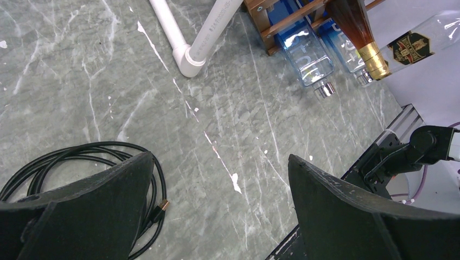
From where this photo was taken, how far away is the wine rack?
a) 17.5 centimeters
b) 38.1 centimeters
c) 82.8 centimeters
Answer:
b)
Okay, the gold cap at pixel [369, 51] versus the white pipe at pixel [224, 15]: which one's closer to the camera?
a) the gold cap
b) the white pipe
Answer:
b)
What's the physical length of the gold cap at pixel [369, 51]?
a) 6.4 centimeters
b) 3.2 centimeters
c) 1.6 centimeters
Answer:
a)
